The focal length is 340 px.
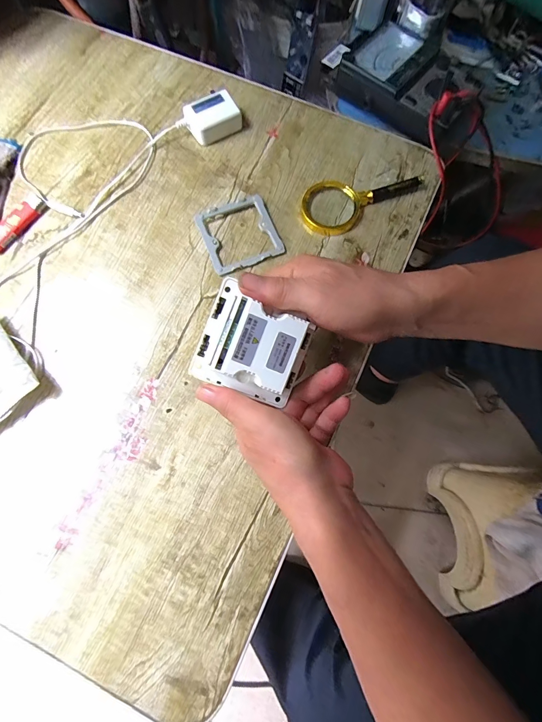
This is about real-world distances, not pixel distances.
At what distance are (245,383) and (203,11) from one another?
0.700m

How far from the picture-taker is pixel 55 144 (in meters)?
0.444

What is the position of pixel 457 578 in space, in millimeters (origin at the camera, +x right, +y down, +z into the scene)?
(363, 423, 668)

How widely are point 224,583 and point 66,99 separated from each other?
2.045ft

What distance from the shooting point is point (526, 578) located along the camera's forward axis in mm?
535

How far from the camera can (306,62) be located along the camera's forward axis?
699 millimetres

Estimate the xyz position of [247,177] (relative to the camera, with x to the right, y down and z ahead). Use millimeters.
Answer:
(-29, -230, 431)

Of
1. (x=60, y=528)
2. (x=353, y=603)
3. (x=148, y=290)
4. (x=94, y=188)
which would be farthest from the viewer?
(x=94, y=188)

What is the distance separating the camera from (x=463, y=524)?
2.185 ft

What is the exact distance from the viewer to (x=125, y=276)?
390mm

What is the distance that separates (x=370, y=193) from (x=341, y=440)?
55.2cm

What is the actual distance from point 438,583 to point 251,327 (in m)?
0.775

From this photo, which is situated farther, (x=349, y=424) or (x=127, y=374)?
(x=349, y=424)

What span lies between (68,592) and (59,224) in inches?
15.25

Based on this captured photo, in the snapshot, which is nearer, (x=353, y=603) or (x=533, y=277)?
(x=353, y=603)

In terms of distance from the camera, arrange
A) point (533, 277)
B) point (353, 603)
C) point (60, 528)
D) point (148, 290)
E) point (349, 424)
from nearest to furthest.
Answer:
point (353, 603) < point (533, 277) < point (60, 528) < point (148, 290) < point (349, 424)

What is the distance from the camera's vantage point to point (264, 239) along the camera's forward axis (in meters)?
0.405

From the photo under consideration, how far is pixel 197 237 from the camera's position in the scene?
1.324 ft

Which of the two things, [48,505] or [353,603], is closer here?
[353,603]

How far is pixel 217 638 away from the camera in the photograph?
298 millimetres

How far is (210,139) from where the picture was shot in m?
0.441

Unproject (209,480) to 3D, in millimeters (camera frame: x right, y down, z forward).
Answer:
(-59, 115, 333)

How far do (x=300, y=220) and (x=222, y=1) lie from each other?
0.486m
